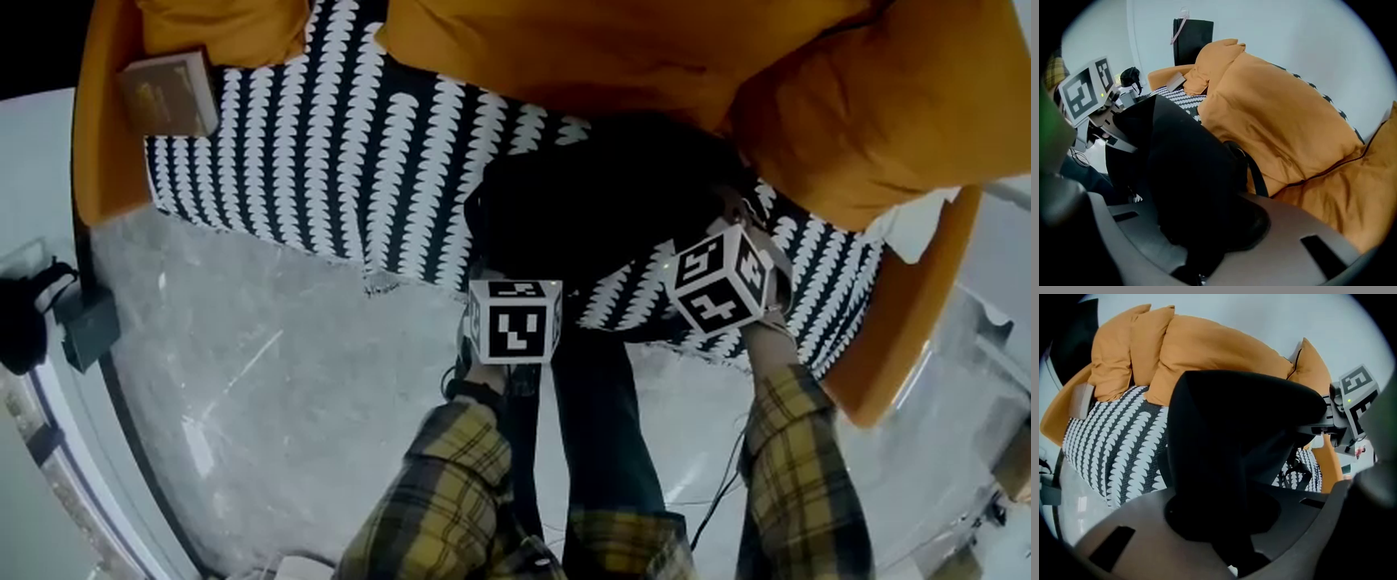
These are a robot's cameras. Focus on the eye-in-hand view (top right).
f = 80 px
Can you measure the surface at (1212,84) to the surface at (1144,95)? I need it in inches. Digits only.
61.5

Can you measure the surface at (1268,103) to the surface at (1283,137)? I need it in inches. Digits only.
3.4

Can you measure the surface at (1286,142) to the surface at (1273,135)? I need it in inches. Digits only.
1.2

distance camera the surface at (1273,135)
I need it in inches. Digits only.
6.5

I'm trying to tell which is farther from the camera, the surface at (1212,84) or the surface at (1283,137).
surface at (1212,84)

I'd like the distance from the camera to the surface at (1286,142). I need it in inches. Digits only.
5.7

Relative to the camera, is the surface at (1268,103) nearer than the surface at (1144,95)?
yep

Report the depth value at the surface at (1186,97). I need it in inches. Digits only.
19.4

